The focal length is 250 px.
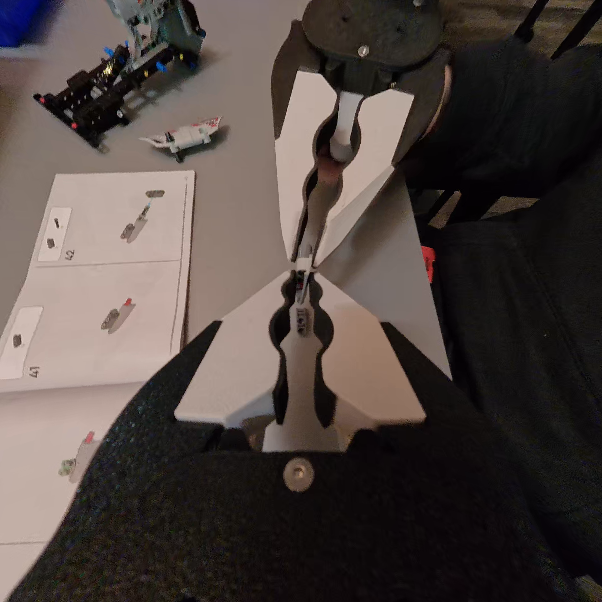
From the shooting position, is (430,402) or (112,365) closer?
(430,402)

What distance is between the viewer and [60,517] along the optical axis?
14.9 centimetres

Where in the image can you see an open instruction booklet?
(107, 277)

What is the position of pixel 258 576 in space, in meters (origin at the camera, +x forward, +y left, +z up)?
(0.038, 0.007, -0.042)

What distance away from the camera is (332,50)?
0.437 feet

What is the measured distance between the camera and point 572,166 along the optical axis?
0.25 meters

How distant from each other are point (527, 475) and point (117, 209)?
390 millimetres

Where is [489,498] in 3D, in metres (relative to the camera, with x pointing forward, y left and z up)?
(0.050, -0.037, -0.039)

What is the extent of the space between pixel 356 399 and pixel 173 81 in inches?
15.28

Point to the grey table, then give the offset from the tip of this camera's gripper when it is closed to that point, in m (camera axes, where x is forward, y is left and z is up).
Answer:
(234,202), offset (0.087, 0.063, 0.079)

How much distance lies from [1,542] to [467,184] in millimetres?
470

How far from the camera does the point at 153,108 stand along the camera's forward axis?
0.27m

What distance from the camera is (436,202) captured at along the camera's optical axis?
2.651ft

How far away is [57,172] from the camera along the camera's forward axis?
0.784ft

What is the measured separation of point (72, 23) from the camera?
0.31 meters

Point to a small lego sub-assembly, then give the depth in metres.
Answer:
(302, 282), 0.139 metres

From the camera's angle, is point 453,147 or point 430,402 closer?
point 430,402

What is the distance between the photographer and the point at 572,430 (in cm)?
17.3

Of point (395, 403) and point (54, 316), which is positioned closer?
point (395, 403)

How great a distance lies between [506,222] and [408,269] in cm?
11.5
